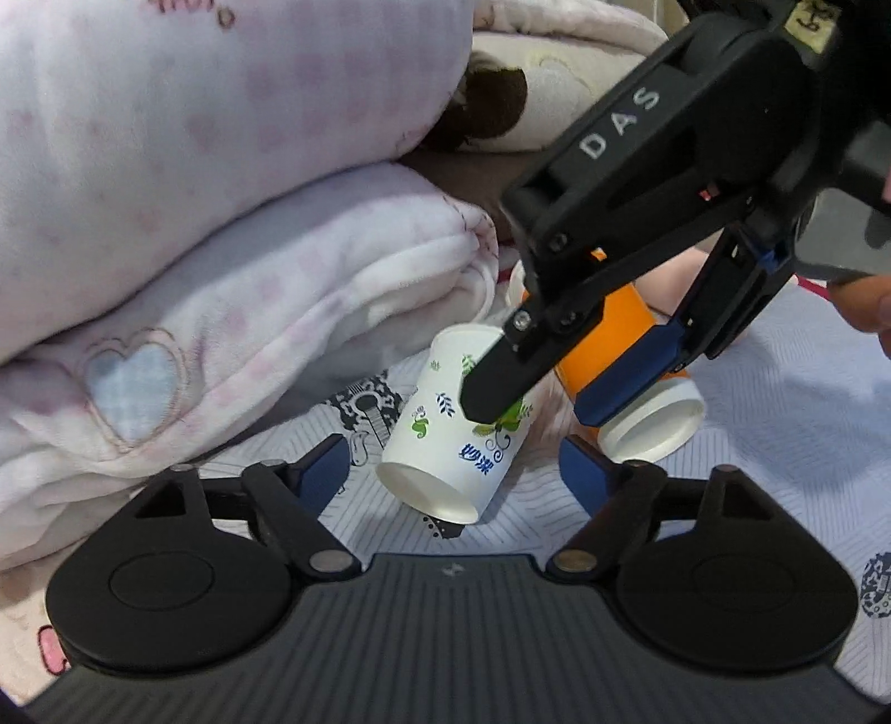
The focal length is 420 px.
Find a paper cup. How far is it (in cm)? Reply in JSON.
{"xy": [444, 463], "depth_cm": 16.1}
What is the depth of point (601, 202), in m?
0.068
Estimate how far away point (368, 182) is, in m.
0.247
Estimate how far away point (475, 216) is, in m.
0.281
